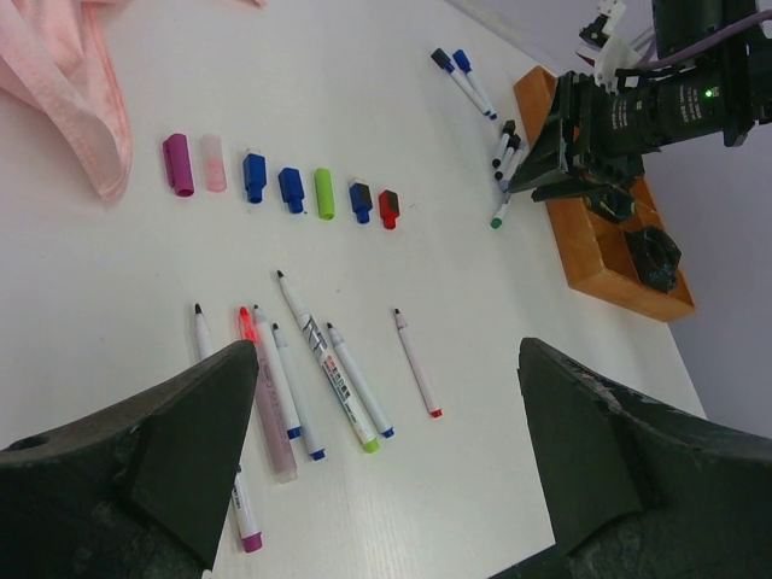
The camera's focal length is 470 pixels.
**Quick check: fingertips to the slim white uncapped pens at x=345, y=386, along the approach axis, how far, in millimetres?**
66

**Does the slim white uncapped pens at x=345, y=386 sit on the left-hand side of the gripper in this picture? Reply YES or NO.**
YES

